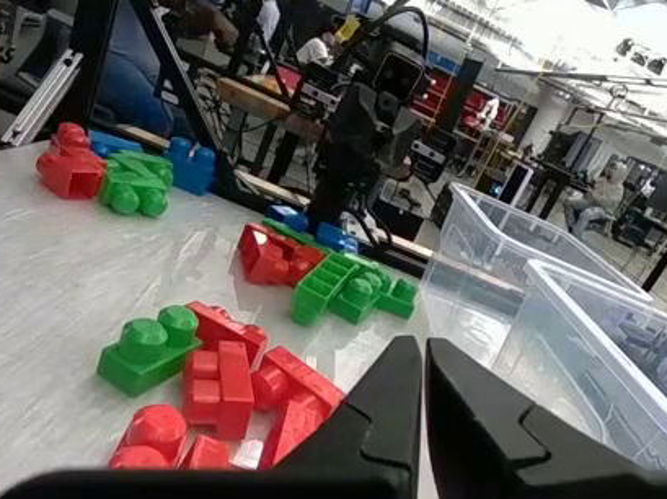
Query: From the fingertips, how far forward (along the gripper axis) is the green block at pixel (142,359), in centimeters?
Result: 19.1 centimeters
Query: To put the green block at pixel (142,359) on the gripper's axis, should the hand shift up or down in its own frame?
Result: down
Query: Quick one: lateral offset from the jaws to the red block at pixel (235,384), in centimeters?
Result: left by 9.2 centimeters
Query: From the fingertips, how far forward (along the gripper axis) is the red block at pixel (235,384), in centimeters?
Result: 18.7 centimeters
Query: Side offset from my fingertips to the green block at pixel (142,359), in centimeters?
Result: left by 14.9 centimeters
